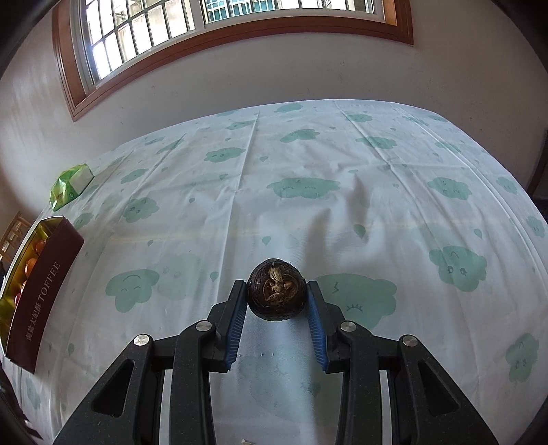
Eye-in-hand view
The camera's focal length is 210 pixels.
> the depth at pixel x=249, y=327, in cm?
Roughly 12.4 centimeters
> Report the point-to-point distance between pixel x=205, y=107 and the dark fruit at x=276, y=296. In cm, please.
Roughly 78.7 centimeters
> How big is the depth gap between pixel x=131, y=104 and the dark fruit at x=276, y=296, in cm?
Roughly 50.2 centimeters
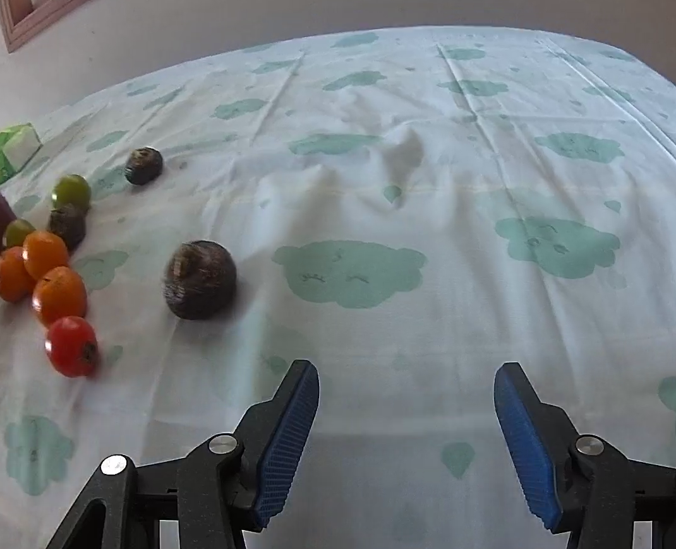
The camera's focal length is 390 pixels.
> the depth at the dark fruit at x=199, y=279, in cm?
Roughly 17.1 centimeters
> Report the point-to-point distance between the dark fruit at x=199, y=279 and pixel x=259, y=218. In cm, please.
Roughly 6.9 centimeters
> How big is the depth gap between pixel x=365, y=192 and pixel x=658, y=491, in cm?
Roughly 17.6 centimeters
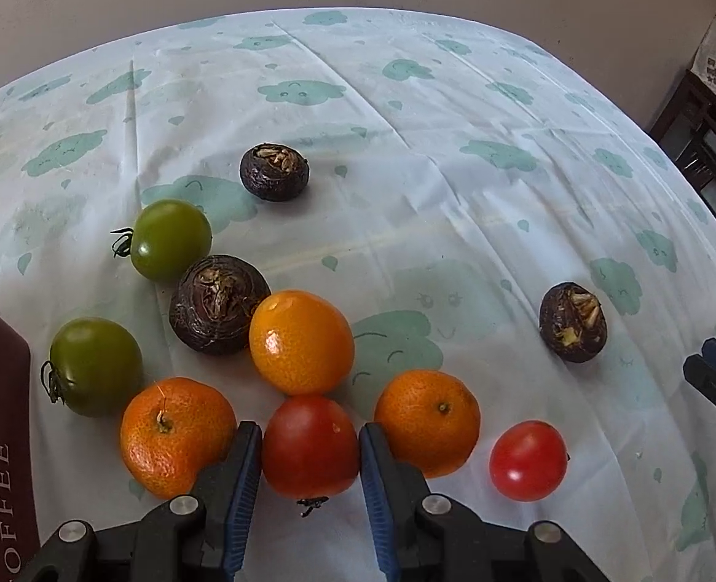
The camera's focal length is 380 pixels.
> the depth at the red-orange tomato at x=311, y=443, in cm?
Roughly 9.8 centimeters
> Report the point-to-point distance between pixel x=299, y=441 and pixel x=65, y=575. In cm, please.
Roughly 7.1 centimeters
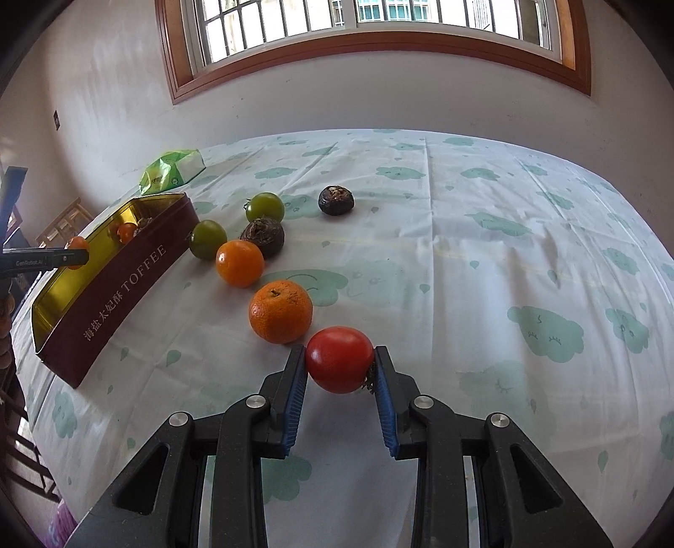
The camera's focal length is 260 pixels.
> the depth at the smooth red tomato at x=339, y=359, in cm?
Roughly 10.3 centimeters
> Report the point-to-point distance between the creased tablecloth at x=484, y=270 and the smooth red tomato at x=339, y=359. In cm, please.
Roughly 13.8 centimeters
